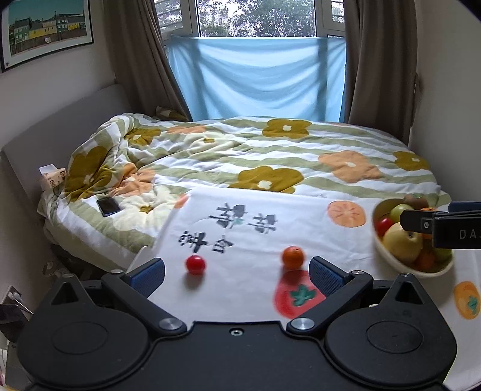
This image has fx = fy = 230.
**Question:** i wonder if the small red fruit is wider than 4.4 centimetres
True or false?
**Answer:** false

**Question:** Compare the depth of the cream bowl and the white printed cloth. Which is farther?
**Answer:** white printed cloth

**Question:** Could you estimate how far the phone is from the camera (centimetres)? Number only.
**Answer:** 80.7

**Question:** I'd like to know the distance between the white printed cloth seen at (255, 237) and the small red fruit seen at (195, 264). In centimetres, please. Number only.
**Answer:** 11.8

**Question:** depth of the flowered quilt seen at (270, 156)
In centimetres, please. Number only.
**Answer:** 97.9

